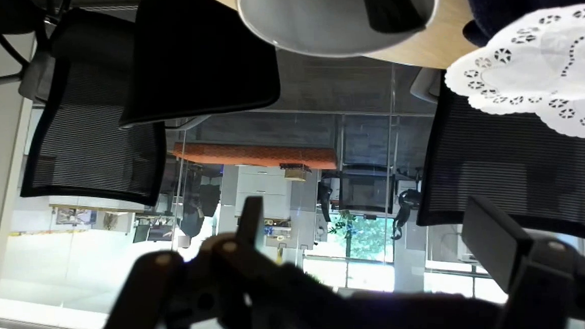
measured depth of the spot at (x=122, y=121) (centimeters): 66.5
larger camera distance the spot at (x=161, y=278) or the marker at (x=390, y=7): marker at (x=390, y=7)
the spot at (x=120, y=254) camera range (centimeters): 443.5
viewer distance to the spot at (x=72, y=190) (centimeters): 133.0
